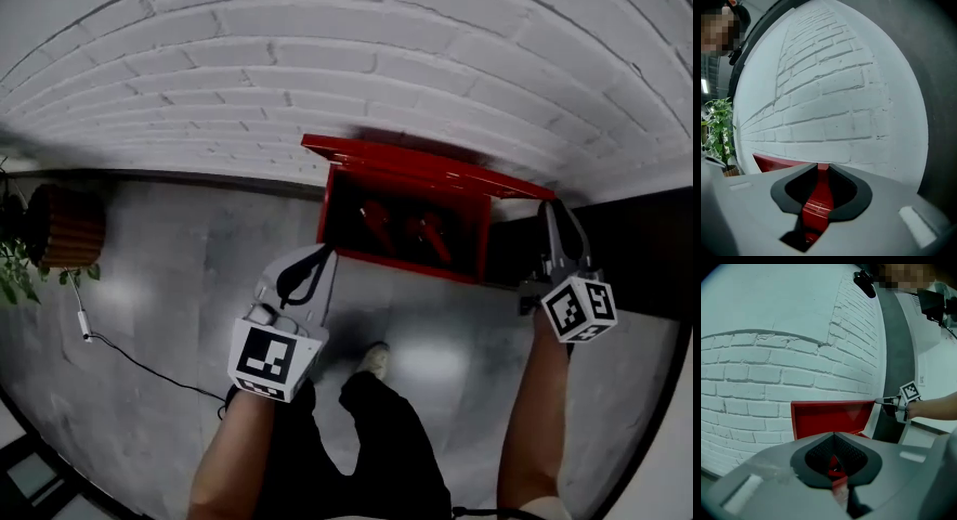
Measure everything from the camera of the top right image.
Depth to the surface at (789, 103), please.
24.8 centimetres.

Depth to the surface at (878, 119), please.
15.4 centimetres.

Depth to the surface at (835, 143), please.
19.2 centimetres.

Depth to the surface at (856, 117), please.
17.2 centimetres.

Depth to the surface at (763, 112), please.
33.2 centimetres.

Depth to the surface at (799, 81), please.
23.1 centimetres.

